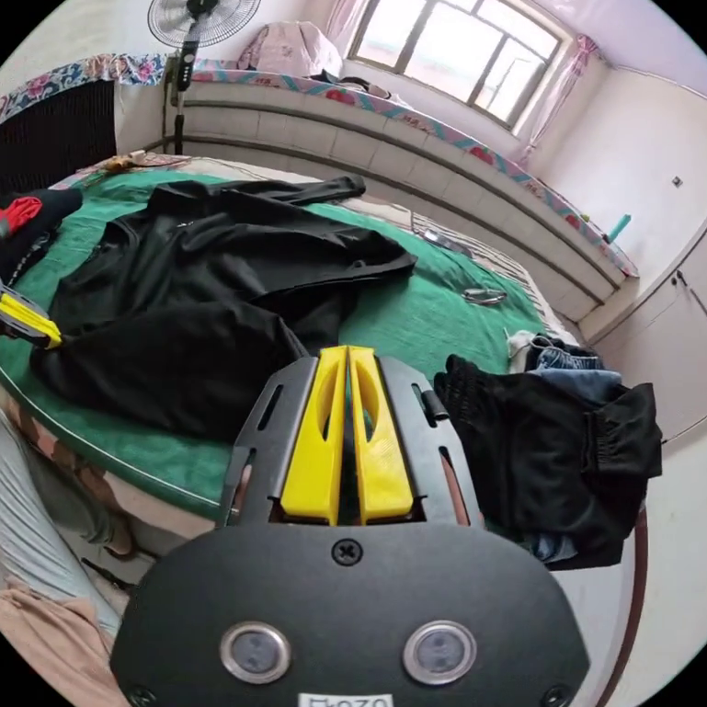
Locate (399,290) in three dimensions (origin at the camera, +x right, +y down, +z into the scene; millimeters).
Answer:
(104, -144, 570)

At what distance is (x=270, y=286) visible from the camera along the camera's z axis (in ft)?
1.51

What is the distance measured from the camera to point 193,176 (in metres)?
0.63

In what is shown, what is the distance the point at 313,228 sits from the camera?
0.57 metres

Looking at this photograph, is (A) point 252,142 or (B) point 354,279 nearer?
(B) point 354,279

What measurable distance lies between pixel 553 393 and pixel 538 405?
0.06 meters

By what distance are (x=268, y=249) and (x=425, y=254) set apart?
0.43m

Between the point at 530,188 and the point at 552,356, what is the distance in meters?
1.44

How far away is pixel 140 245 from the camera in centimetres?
40.7

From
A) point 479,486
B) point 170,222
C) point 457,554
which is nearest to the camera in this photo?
point 457,554

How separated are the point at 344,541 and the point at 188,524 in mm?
320

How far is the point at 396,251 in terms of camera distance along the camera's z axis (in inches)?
20.66

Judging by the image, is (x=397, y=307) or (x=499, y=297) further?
(x=499, y=297)

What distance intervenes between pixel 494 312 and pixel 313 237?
522 mm

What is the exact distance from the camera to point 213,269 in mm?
439

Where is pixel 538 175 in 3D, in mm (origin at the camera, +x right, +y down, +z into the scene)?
(2504, -2427, 2459)

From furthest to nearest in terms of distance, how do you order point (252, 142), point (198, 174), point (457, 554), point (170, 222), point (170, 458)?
point (252, 142) > point (198, 174) > point (170, 222) > point (170, 458) > point (457, 554)

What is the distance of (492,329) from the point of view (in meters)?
0.60

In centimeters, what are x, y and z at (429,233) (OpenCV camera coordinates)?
(26.0, -40.9, 80.6)

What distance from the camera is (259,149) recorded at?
3.993 feet

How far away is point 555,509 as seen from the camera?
10.94 inches

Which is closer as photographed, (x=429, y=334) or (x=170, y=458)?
(x=170, y=458)

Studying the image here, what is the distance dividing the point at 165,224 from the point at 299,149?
119.8 cm
